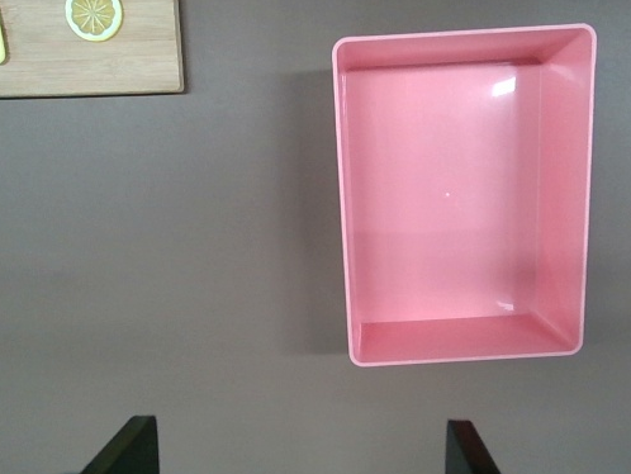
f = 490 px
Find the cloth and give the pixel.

I can't find the cloth in this picture.

